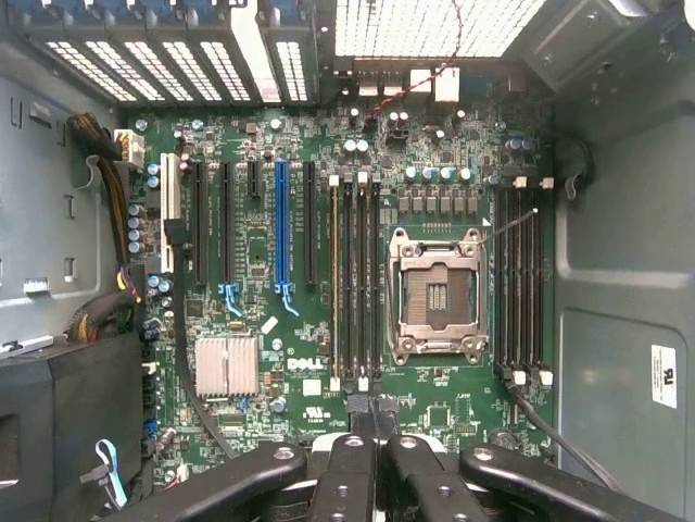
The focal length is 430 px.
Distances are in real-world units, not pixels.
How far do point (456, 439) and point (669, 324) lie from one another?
0.564 feet

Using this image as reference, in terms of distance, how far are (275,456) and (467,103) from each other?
305 millimetres

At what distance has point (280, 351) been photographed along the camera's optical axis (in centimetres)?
32.5

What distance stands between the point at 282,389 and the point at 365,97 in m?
0.23

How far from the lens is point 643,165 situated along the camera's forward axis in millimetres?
242

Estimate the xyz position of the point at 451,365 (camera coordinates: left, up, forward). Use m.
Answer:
(-0.081, -0.077, 0.329)

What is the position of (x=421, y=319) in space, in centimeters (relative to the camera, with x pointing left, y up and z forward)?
(-5.7, -4.0, 32.4)

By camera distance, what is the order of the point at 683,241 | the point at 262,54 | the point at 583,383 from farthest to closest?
the point at 583,383, the point at 262,54, the point at 683,241

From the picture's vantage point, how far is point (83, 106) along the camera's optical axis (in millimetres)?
276

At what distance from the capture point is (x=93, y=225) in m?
0.29

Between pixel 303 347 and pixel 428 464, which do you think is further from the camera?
pixel 303 347

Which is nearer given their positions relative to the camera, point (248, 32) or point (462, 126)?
point (248, 32)

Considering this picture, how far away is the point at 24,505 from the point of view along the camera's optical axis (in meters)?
0.20

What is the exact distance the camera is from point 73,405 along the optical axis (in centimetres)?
22.2

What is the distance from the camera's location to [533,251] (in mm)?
329

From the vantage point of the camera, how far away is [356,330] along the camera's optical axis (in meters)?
0.32

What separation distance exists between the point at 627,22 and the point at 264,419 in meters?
0.33

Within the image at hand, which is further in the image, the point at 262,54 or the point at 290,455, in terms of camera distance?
the point at 262,54

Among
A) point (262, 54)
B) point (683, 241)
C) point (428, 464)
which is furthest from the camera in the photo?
point (262, 54)

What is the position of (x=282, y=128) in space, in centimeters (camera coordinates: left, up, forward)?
(4.8, 10.4, 32.4)

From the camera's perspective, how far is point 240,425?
32.4 centimetres

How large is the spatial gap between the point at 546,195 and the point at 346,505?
0.31m

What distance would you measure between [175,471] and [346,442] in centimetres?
27.3
